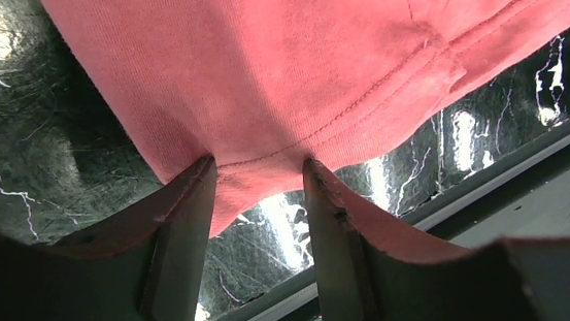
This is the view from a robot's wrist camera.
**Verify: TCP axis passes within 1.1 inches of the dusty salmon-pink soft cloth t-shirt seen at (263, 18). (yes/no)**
no

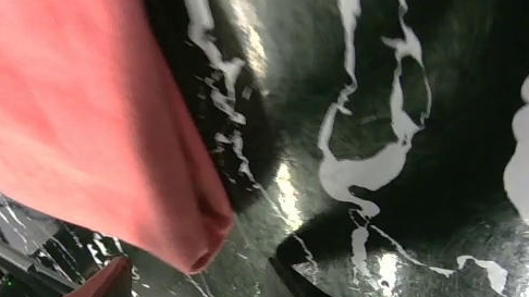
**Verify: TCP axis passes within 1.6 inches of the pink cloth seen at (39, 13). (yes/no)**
no

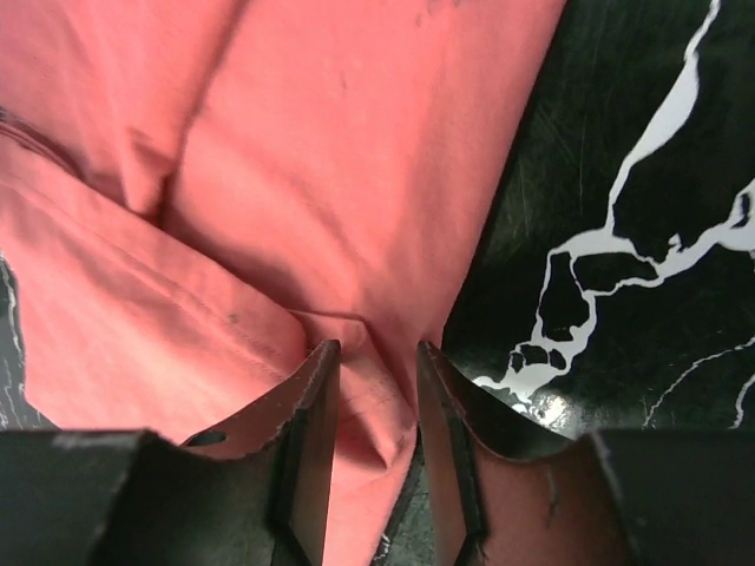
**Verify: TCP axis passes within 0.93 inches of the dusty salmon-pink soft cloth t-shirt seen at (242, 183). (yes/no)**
no

